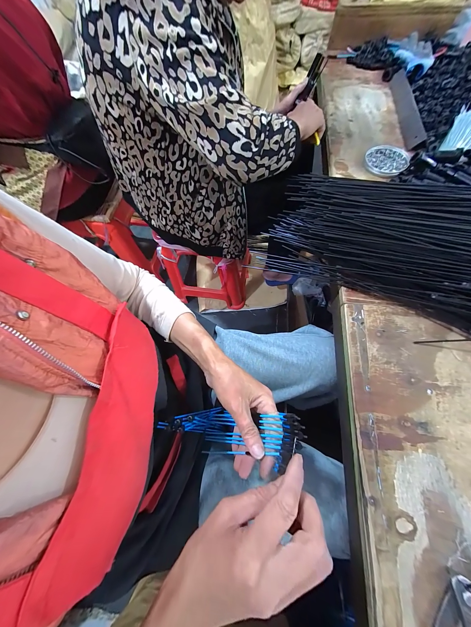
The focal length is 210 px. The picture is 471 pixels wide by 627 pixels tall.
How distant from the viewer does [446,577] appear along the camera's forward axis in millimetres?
222

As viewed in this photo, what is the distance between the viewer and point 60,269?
18.4 cm

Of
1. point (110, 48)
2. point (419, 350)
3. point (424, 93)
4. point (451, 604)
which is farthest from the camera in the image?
point (424, 93)

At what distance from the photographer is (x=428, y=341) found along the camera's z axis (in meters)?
0.319

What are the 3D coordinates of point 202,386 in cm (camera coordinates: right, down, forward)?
(-6.4, 14.5, 41.8)

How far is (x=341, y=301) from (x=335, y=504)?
0.989ft

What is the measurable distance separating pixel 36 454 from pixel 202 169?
1.904ft

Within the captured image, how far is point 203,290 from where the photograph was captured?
105.1 cm

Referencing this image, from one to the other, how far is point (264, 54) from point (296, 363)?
1863 millimetres

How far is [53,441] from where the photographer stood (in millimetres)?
165

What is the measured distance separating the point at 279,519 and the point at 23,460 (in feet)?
0.631

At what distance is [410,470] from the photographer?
261mm

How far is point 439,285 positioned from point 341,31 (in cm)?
90.3

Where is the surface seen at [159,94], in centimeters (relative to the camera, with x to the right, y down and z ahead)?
(-12.7, -36.8, 35.6)

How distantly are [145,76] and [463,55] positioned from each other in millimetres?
814

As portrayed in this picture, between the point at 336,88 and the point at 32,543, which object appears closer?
the point at 32,543

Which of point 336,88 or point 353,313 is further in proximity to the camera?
point 336,88

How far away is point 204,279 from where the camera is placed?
1230 millimetres

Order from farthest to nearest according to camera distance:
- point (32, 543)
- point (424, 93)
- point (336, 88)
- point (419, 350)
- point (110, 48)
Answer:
point (336, 88)
point (424, 93)
point (110, 48)
point (419, 350)
point (32, 543)

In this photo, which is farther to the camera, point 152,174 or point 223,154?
point 152,174

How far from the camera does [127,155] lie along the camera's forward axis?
20.46 inches

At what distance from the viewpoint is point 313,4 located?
124.6 cm

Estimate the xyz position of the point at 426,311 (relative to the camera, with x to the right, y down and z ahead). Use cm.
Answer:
(29.8, -0.3, 33.1)
